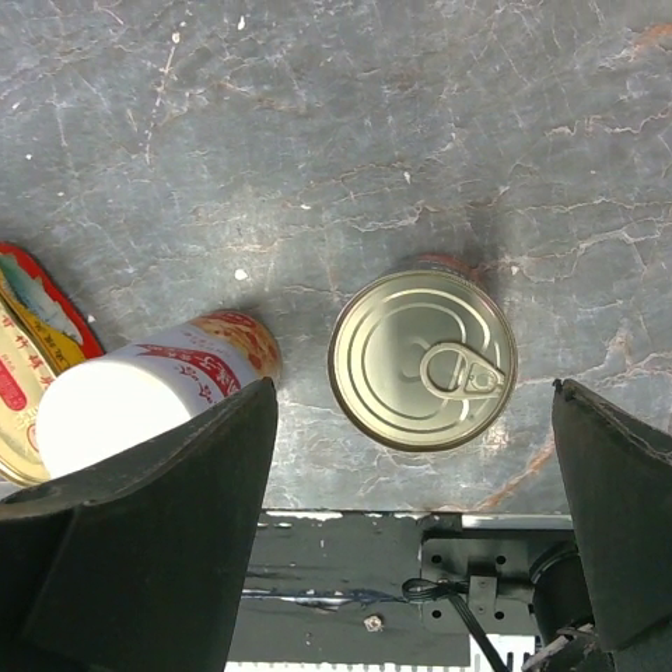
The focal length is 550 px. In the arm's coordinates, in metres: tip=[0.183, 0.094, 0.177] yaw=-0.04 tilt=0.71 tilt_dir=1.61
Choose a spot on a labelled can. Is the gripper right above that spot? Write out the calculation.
Labelled can: at (422, 364)
Where the gripper would land: (425, 350)
Error right in the image ~ -0.002 m
Error up in the image ~ -0.006 m
Image right, in the arm's axes = (cos(yaw), sin(yaw)) = (cos(-0.04), sin(-0.04)) = (0.999, -0.040)
Image up, in the arm's axes = (-sin(yaw), cos(yaw)) = (0.040, 0.999)
Move = error right * image right + error up * image up = -0.002 * (0.999, -0.040) + (-0.006) * (0.040, 0.999) = (-0.002, -0.006) m
New position = tip + move = (0.183, 0.094) + (-0.002, -0.006) = (0.181, 0.088) m
Distance to move = sqrt((-0.002)**2 + (-0.006)**2) = 0.006 m
Lined up (within 0.02 m)? 0.006 < 0.02, so yes
